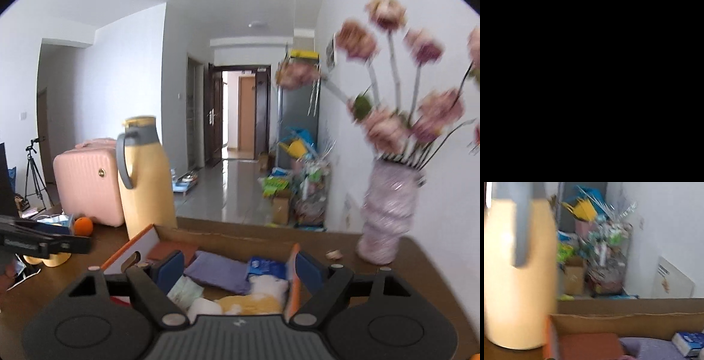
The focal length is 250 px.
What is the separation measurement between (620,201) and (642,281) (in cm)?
94.3

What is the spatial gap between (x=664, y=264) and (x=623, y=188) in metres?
1.13

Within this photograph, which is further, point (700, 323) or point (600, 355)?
point (700, 323)

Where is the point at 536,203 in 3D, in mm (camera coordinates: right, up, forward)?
(-87, 102, 358)

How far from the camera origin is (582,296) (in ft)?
7.35

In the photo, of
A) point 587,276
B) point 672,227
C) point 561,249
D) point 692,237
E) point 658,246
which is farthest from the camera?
point 561,249

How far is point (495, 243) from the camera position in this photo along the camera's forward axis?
34.9 cm

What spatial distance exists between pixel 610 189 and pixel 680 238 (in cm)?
158.0

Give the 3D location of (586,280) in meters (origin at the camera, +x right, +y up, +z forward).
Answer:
(-0.072, -0.090, 2.336)

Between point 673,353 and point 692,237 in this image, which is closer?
point 673,353

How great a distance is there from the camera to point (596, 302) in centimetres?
60.7

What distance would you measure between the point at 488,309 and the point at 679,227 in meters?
1.25

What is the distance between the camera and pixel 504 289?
0.37 m

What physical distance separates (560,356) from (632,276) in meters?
1.72

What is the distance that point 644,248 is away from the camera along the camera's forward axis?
1.85m

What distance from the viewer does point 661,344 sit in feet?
1.31

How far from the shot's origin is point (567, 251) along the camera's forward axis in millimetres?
2708

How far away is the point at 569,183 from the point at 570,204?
0.29m

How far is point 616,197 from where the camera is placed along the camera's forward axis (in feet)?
8.40

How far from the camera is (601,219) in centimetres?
233.9

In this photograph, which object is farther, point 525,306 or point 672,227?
point 672,227

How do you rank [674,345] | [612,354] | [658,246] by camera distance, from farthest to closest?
1. [658,246]
2. [674,345]
3. [612,354]

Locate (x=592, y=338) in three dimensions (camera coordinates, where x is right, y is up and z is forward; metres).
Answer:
(-0.003, -0.113, 0.413)
